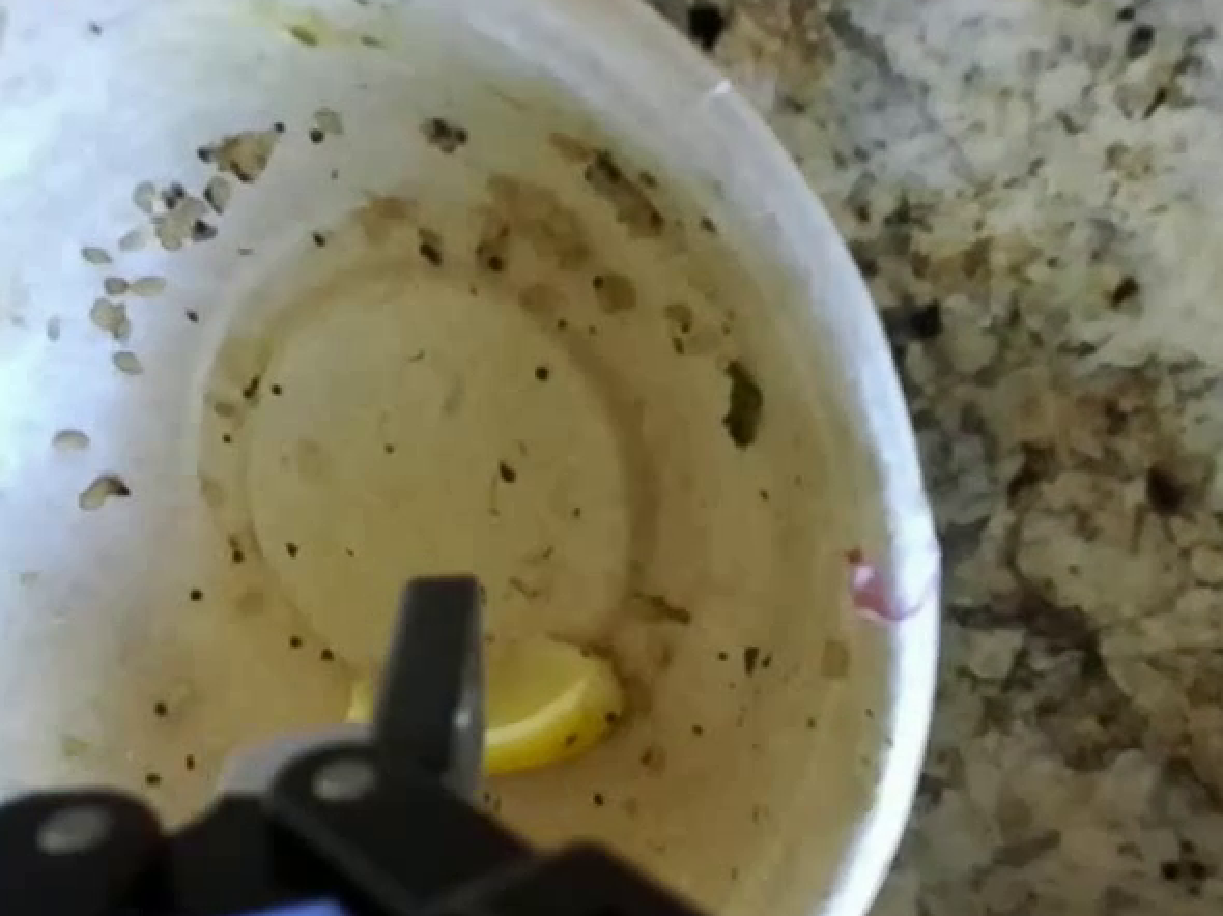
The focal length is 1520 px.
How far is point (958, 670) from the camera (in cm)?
26.3
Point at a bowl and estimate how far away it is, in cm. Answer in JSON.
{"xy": [324, 293], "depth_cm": 29.2}
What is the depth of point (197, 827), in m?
0.12
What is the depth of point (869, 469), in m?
0.20
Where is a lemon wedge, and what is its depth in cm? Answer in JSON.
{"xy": [554, 691], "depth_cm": 28.1}
